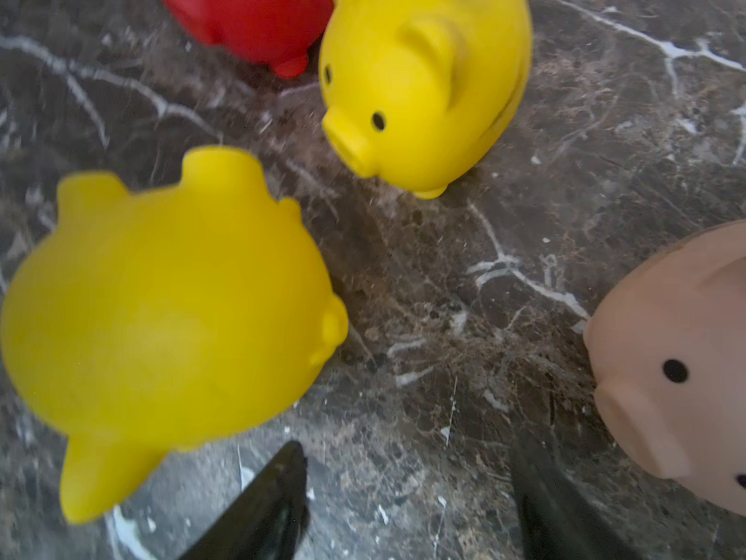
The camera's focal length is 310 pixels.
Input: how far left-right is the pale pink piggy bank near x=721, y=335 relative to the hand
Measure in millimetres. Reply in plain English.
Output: 102 mm to the right, more or less.
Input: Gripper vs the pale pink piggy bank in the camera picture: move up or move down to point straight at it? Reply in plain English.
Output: Go up.
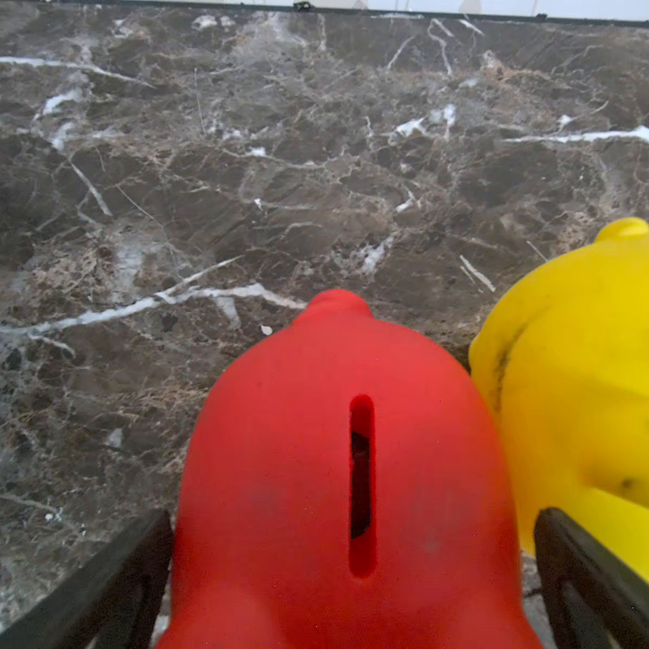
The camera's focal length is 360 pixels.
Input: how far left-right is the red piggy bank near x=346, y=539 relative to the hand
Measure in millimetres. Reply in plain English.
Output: 1 mm to the left, more or less.
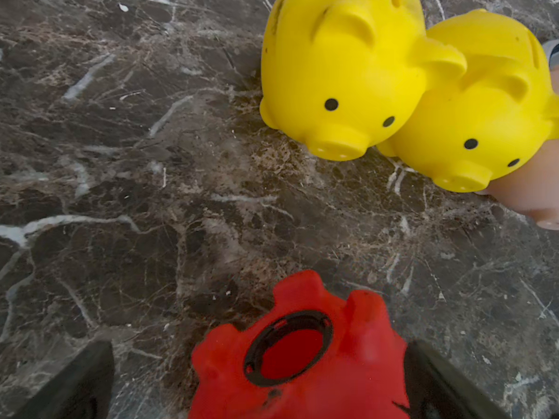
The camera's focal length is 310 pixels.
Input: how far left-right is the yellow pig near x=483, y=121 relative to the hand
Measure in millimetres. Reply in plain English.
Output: 136 mm to the right, more or less.
